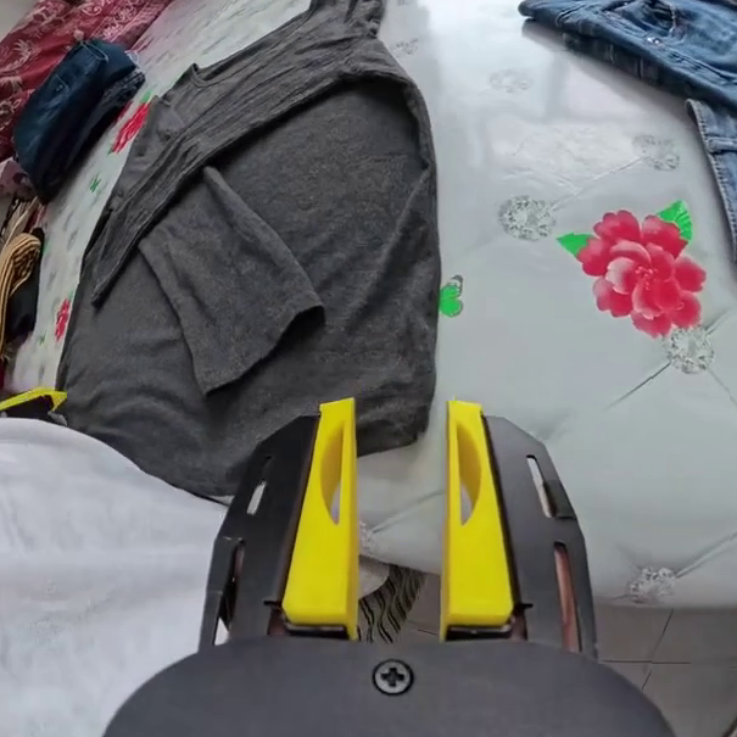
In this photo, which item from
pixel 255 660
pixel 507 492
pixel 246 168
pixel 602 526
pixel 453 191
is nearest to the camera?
pixel 255 660

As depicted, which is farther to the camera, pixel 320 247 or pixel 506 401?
pixel 320 247

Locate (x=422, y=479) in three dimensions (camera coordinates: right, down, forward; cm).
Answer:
(3.0, 6.2, 18.5)

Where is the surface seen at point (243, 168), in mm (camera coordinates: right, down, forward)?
(-119, -192, 289)

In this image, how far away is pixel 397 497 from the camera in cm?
18.9

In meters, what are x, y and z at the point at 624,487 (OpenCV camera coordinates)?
(0.135, 0.059, 0.142)

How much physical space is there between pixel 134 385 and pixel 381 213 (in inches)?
11.27

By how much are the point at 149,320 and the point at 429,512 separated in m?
0.320

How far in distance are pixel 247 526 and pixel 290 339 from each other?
0.171m

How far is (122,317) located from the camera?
341 millimetres

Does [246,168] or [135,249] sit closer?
[246,168]

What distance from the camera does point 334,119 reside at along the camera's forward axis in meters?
0.255

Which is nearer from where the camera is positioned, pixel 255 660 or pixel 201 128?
pixel 255 660

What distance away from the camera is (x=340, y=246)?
22.9 cm

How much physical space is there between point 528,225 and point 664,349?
107mm

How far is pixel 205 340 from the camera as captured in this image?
26.6cm

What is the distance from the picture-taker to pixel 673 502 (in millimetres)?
129

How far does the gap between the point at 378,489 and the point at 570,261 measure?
176mm

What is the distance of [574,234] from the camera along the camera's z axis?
17.6 cm

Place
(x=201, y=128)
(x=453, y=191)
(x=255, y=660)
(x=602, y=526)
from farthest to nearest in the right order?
(x=201, y=128) > (x=453, y=191) > (x=602, y=526) > (x=255, y=660)

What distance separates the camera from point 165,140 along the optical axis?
15.08 inches

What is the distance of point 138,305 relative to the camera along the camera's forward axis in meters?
0.329

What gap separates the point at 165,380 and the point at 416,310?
0.234 metres
